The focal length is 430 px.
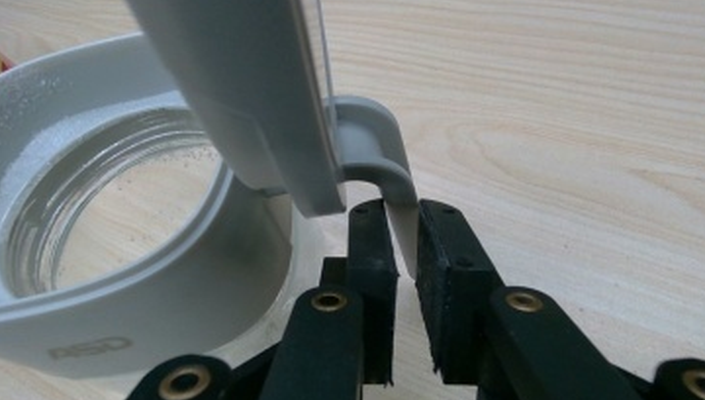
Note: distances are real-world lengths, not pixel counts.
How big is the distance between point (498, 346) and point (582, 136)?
6.48 inches

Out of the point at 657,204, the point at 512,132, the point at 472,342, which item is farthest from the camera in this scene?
the point at 512,132

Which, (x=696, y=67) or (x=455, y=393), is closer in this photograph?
(x=455, y=393)

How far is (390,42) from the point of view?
261mm

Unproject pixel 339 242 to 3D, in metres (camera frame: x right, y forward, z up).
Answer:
(-0.006, 0.189, -0.019)

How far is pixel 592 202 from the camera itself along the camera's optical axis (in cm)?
17.6

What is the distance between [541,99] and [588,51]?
4.5 cm

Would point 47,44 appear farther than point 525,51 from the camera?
Yes

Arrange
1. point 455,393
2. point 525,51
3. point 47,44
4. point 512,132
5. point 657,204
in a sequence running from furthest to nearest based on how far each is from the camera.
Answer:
point 47,44 > point 525,51 > point 512,132 > point 657,204 > point 455,393

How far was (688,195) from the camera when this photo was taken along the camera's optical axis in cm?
17.0

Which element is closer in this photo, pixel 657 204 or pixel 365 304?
pixel 365 304

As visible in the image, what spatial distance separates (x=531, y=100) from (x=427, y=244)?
15.7 centimetres

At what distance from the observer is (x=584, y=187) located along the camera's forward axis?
7.12 inches

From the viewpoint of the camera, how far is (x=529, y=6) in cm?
25.7

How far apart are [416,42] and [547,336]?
22.7 centimetres

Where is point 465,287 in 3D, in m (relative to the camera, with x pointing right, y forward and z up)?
(0.020, 0.074, -0.015)

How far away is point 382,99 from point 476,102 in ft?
0.164

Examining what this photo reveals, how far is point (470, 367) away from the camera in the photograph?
7.6 centimetres

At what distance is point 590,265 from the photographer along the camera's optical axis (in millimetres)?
161

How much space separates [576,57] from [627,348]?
0.506 ft

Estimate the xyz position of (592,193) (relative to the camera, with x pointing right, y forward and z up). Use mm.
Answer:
(103, 179, 3)

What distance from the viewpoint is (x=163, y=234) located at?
0.207 meters

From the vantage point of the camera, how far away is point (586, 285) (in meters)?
0.157
